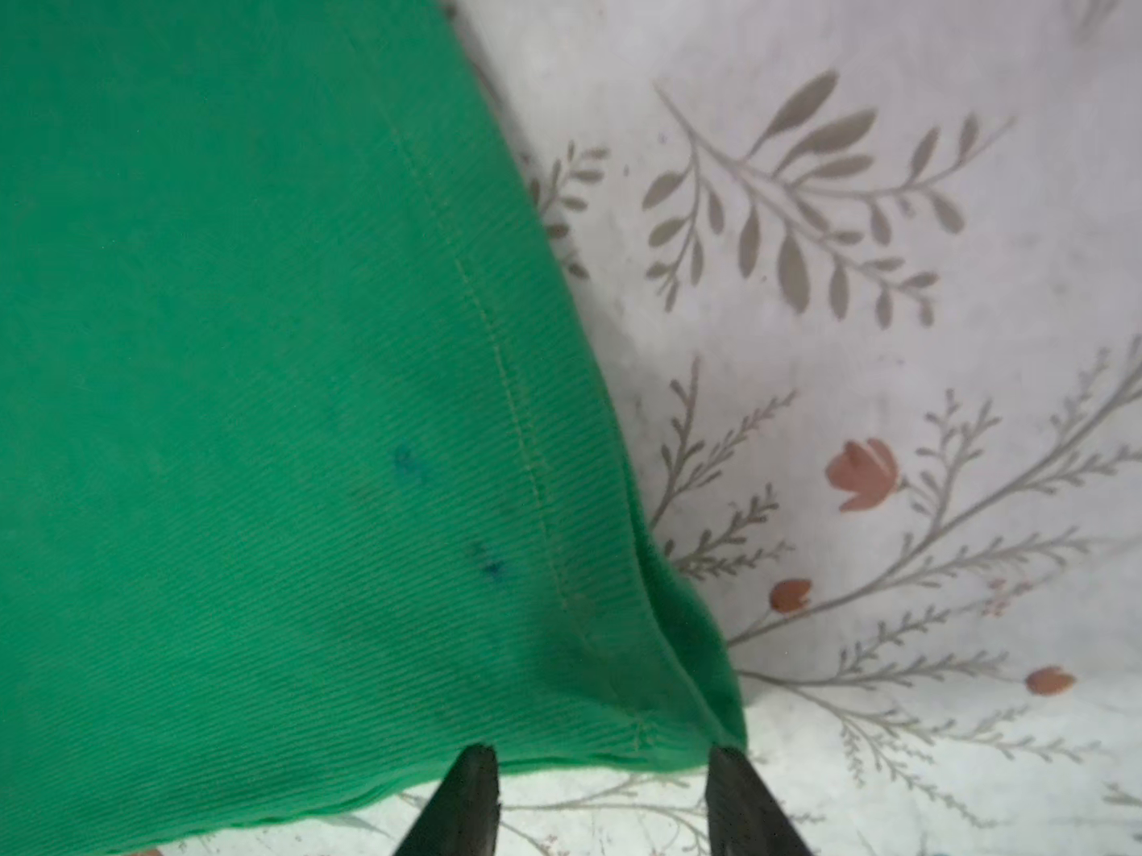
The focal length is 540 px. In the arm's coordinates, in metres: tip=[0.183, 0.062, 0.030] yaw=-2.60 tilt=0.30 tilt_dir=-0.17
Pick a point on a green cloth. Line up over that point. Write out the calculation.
Green cloth: at (246, 546)
Spot straight below the gripper: (623, 690)
Offset right in the picture ≈ -0.079 m
Offset up in the picture ≈ 0.029 m
Picture right, in the arm's axes = (cos(yaw), sin(yaw)) = (cos(-2.60), sin(-2.60)) = (-0.857, -0.516)
Picture up, in the arm's axes = (-sin(yaw), cos(yaw)) = (0.516, -0.857)
Move = offset right · picture right + offset up · picture up = -0.079 · (-0.857, -0.516) + 0.029 · (0.516, -0.857) = (0.083, 0.016) m
New position = tip + move = (0.183, 0.062) + (0.083, 0.016) = (0.266, 0.078) m
Length of the move = √(0.083² + 0.016²) = 0.085 m
Lined up before moving (within 0.02 m)? 0.085 ≥ 0.02, so no
